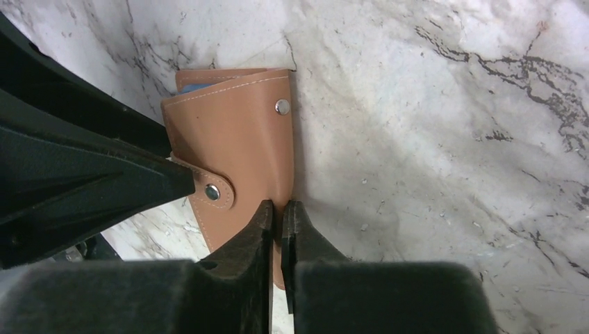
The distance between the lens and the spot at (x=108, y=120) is six inches.
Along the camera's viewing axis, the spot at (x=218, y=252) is three inches out.
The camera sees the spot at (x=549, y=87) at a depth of four inches.
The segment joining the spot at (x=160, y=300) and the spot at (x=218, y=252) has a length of two inches.
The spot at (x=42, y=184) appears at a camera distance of five inches.
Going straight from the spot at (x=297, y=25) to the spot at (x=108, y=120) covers four inches.
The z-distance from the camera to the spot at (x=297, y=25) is five inches.
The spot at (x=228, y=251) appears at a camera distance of three inches.
